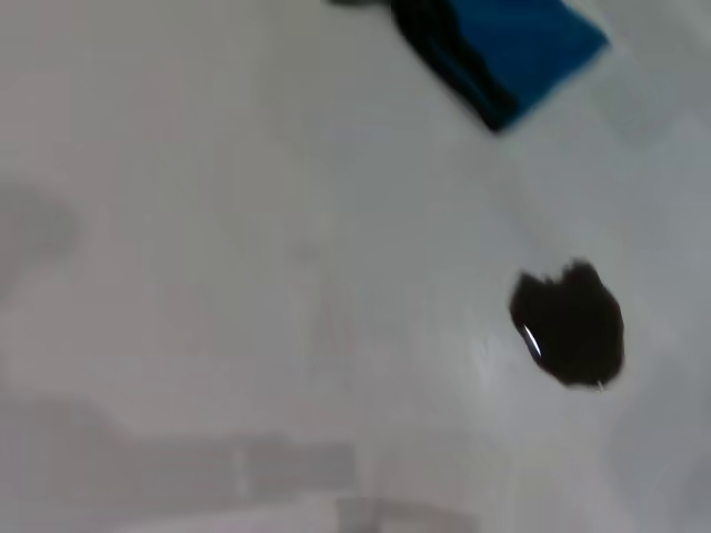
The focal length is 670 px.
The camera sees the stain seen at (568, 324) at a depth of 383 millimeters.
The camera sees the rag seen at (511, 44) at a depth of 428 millimeters.
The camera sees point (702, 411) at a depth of 406 millimeters.
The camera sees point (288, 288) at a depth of 324 millimeters.
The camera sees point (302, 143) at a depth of 353 millimeters.
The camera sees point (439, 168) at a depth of 379 millimeters.
